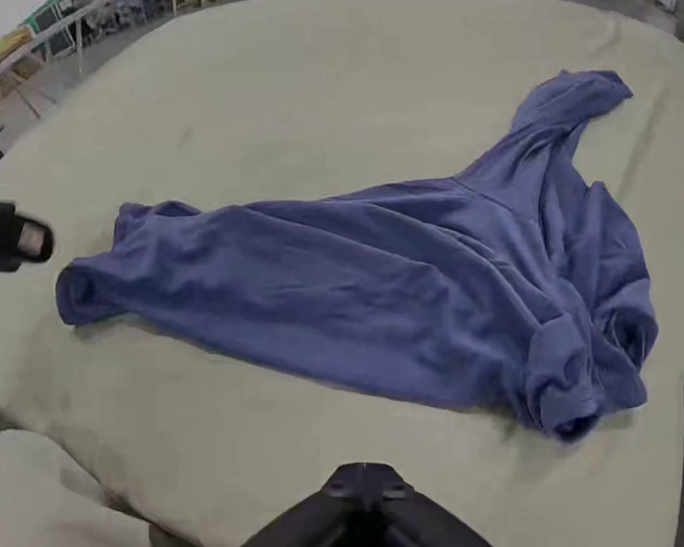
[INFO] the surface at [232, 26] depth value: 88.0 centimeters
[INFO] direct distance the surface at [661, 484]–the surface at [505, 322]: 16.5 centimeters
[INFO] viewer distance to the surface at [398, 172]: 35.3 centimeters
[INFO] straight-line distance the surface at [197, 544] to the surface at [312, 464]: 9.9 centimeters
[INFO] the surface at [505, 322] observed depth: 23.3 centimeters
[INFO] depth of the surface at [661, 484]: 15.2 centimeters
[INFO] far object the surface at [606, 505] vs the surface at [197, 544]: The surface at [197, 544]
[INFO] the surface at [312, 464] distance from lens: 20.7 centimeters
